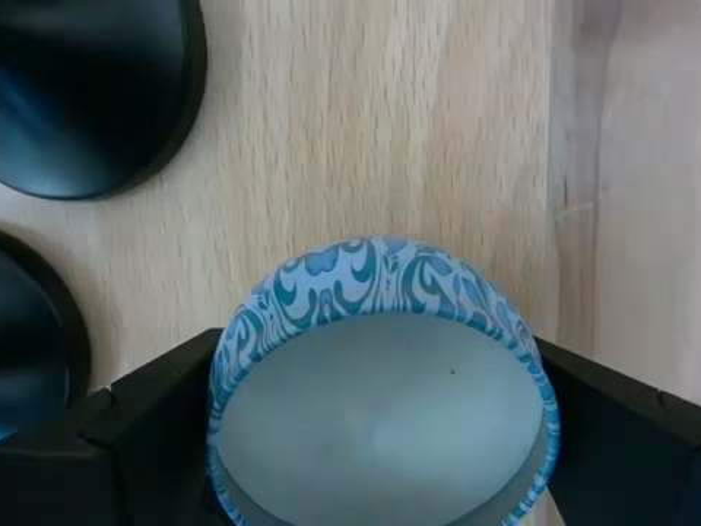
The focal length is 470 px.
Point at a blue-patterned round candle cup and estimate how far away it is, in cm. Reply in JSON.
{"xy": [384, 422], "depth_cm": 8.4}
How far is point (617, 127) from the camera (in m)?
0.138
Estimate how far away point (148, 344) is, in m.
0.119
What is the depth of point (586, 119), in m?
0.138
